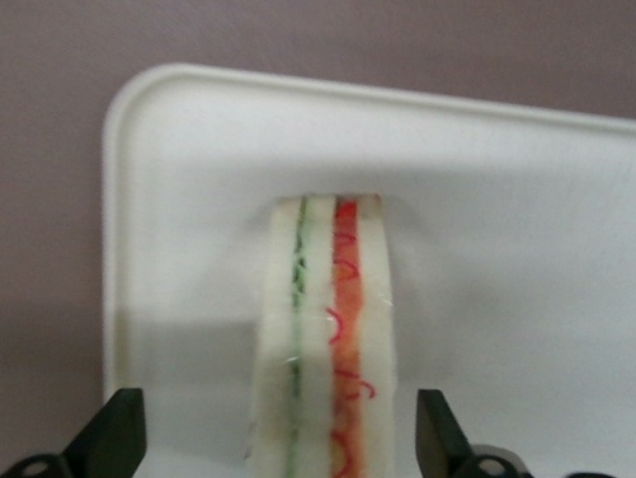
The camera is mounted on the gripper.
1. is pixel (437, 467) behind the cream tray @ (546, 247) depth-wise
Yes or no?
No.
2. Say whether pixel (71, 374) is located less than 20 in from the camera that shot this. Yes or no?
Yes.
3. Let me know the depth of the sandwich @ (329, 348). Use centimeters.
Approximately 18.6 cm.
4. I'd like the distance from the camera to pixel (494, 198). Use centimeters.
Roughly 22.8 cm.
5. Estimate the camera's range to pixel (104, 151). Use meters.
Roughly 0.221 m from the viewpoint.
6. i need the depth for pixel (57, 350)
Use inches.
9.7 in.
